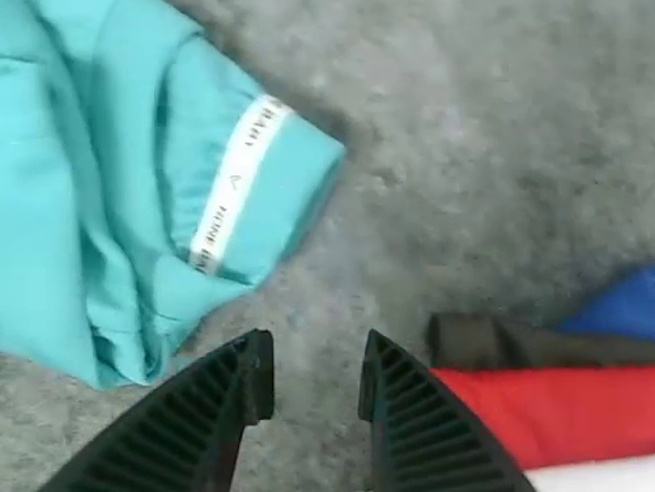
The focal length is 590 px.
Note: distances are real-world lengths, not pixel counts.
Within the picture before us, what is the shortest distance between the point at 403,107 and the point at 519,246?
6.5 centimetres

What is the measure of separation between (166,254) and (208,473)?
105mm

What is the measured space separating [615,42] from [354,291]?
4.83 inches

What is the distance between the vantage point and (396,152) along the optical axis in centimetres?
20.2

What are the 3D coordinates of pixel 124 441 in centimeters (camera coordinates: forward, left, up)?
(9.1, 3.2, -3.1)

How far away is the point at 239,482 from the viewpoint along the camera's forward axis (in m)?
0.21

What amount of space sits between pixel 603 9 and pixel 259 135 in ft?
0.41

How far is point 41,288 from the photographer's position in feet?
0.56

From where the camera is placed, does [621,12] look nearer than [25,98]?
No

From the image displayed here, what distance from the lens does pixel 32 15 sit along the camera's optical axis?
0.17m

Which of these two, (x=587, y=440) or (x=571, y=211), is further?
(x=571, y=211)

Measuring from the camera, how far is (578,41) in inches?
8.12

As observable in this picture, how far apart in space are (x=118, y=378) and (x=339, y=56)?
12.6 cm

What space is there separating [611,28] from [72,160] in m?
0.18

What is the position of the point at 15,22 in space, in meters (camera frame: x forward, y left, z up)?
(0.166, 0.089, 0.064)

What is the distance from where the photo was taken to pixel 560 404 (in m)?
0.17

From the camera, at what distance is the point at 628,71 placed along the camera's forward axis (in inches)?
8.33

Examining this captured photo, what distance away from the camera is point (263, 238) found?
0.18 metres

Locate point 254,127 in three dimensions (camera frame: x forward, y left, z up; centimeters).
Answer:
(17.6, 2.2, 3.5)

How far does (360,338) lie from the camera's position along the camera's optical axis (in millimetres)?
210

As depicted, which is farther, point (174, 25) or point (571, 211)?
point (571, 211)
